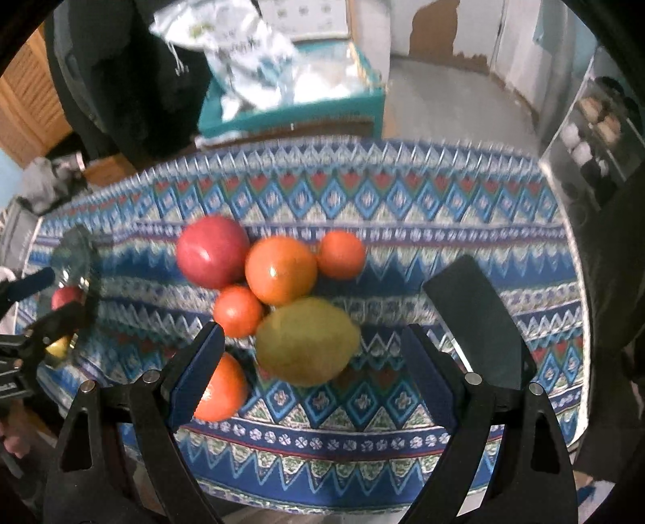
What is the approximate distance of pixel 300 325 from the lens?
0.172 m

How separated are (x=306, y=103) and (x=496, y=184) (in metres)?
0.321

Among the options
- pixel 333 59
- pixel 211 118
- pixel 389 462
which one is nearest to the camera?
pixel 389 462

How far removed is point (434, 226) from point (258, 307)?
7.86 inches

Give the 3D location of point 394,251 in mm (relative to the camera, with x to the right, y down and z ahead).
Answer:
(84, -10, 247)

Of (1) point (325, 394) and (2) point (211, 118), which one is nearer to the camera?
(1) point (325, 394)

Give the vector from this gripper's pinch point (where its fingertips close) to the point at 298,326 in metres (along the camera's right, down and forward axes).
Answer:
(-0.011, 0.010, 0.042)

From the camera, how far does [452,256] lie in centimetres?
23.4

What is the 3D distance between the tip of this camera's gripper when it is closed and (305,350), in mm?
42

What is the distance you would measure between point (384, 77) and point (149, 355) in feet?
3.949

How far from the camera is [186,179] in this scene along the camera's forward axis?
29.2 centimetres

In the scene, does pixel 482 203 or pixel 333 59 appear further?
pixel 333 59

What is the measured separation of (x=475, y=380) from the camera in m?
0.065

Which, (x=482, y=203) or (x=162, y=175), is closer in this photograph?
(x=482, y=203)

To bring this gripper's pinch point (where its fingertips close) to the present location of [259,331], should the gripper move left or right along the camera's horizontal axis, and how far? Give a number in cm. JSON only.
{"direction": "left", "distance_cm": 4.1}

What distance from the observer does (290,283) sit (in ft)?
0.658

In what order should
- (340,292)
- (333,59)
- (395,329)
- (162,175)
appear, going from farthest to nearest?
(333,59), (162,175), (340,292), (395,329)

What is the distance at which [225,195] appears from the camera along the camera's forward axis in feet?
0.938

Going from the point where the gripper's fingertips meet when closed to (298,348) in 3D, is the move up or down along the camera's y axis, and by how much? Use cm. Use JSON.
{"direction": "down", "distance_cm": 2.4}

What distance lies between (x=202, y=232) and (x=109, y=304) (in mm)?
206

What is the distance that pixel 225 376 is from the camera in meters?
0.173

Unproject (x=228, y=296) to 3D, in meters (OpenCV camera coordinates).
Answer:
(-0.071, 0.030, 0.203)

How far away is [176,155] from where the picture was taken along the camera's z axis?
2.376 feet

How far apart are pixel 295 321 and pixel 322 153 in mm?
197

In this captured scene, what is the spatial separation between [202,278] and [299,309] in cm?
9.0

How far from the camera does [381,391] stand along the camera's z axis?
0.194 m

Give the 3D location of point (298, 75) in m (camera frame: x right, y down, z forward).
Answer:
(-0.026, -0.352, 0.378)
